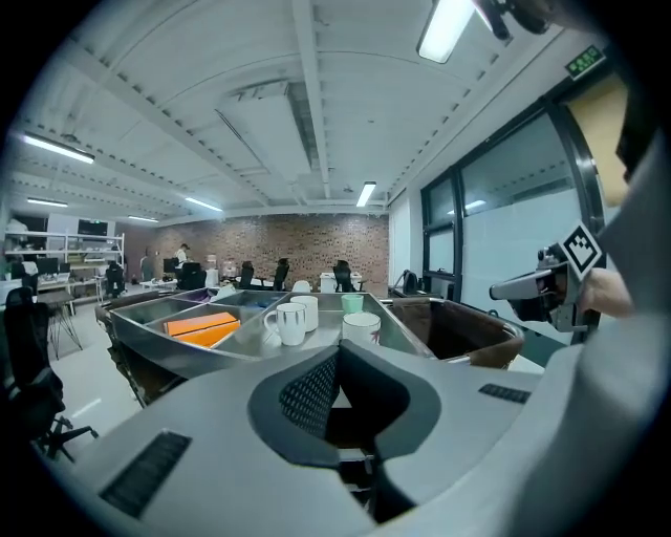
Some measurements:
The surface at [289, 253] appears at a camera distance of 170 in.
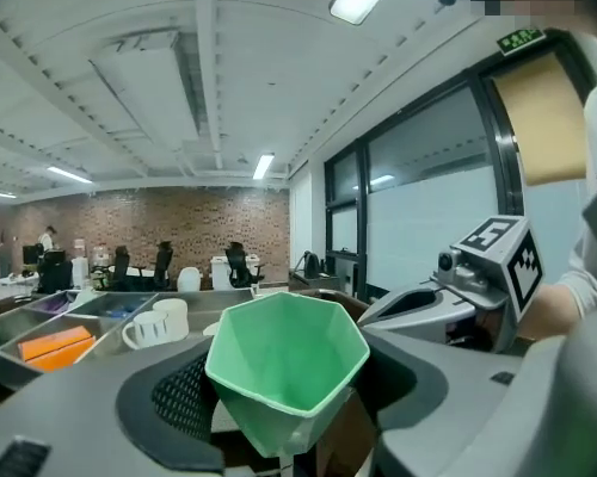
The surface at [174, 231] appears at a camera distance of 142 in.
